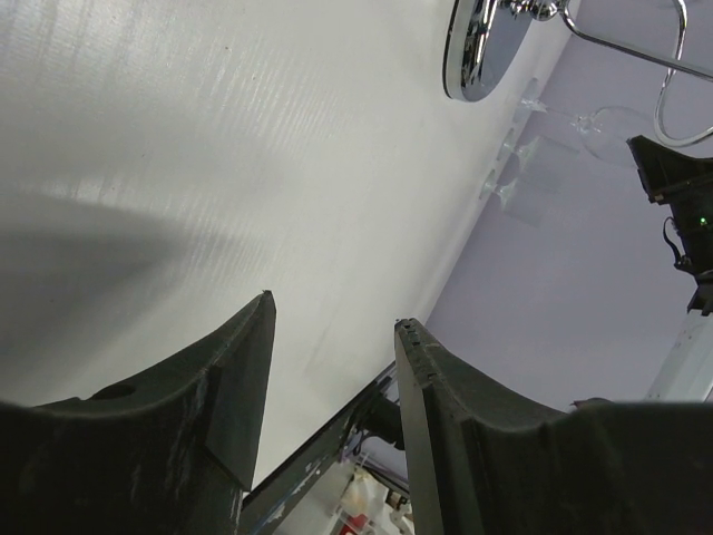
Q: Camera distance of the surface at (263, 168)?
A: 6.4 inches.
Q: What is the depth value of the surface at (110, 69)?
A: 3.7 inches.
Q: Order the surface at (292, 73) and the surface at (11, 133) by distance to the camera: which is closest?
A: The surface at (11, 133).
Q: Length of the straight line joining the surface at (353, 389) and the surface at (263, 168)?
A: 17.0 inches.
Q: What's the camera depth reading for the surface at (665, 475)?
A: 1.3 inches.
